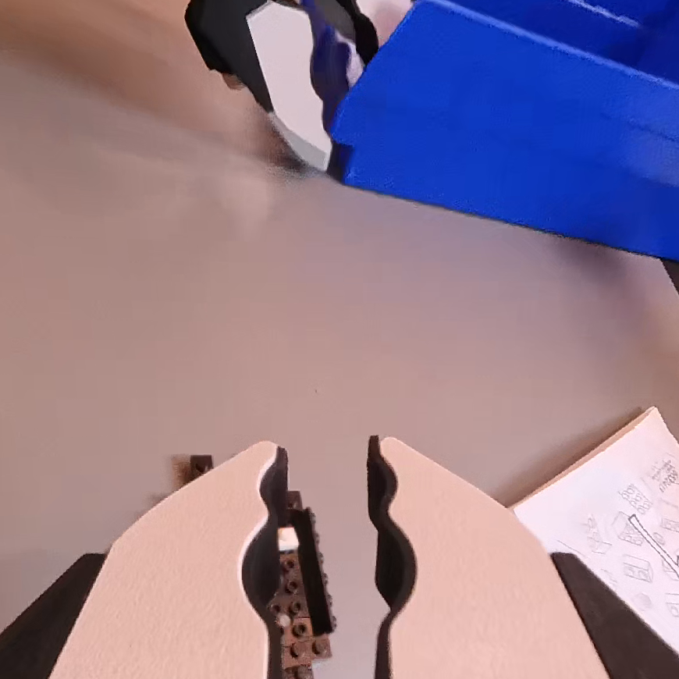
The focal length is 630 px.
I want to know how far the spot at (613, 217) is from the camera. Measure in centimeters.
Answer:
42.1 cm
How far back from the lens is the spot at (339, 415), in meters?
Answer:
0.275 m
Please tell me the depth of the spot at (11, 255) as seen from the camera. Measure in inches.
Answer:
10.6 in
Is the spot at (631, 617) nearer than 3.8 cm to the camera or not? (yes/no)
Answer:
no
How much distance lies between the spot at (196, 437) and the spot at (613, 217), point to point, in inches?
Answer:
12.1 in
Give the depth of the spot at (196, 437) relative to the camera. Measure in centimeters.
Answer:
24.3 cm
